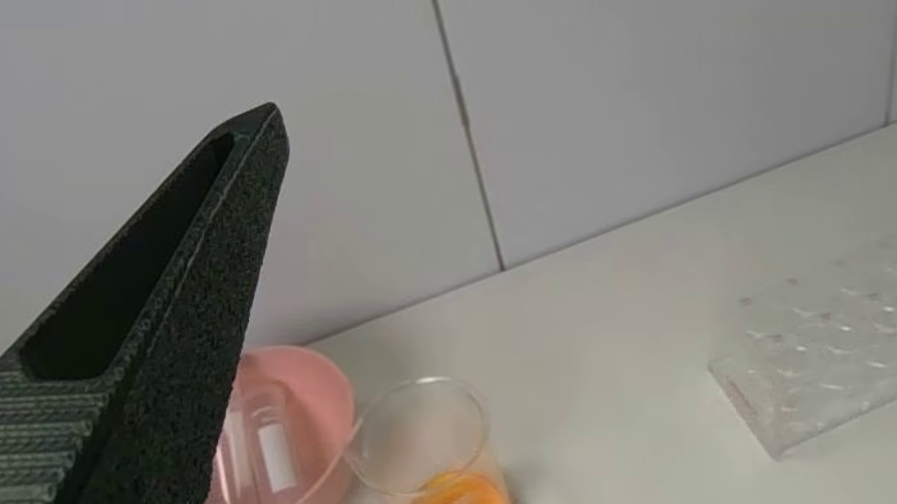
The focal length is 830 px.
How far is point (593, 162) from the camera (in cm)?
68.6
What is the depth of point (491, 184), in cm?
66.3
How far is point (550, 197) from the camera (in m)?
0.69
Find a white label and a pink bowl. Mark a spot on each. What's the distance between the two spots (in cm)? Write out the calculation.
White label: at (272, 437), depth ≈ 55.6 cm
Pink bowl: at (294, 366), depth ≈ 58.7 cm
Offset across the image ≈ 4.0 cm
Depth offset = 58.7 - 55.6 = 3.1 cm
Straight-line distance = sqrt(offset across the image^2 + depth offset^2) = sqrt(4.0^2 + 3.1^2) = 5.1 cm
